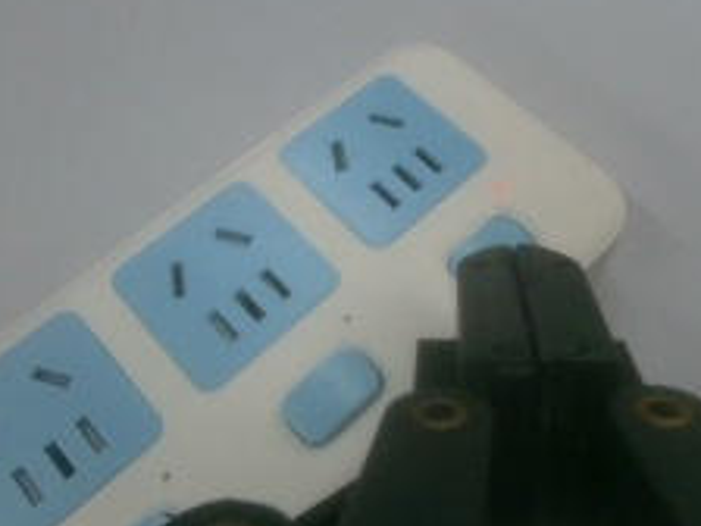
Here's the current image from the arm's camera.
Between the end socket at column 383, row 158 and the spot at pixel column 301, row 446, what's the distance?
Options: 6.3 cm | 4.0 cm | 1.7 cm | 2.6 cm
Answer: 6.3 cm
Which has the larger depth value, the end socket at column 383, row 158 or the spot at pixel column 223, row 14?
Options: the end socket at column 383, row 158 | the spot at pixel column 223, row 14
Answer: the spot at pixel column 223, row 14
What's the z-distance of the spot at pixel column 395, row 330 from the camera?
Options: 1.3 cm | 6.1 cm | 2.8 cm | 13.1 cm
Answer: 13.1 cm
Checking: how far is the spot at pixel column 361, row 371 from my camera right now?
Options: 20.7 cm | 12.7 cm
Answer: 12.7 cm
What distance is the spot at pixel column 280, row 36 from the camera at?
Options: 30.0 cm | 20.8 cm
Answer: 20.8 cm
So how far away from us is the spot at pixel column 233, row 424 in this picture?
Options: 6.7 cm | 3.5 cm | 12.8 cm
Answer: 12.8 cm
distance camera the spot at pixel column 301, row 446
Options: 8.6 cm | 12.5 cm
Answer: 12.5 cm
